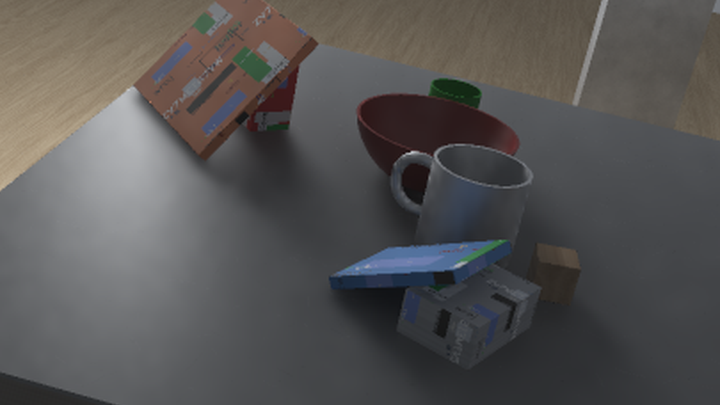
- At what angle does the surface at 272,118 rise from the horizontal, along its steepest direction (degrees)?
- 90°
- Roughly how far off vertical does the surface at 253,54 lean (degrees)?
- 41°
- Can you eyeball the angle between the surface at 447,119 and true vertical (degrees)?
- 25°
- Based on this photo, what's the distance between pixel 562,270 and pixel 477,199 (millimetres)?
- 89mm
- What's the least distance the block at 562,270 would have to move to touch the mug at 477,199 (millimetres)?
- 20mm
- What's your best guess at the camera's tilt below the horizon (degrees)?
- 25°
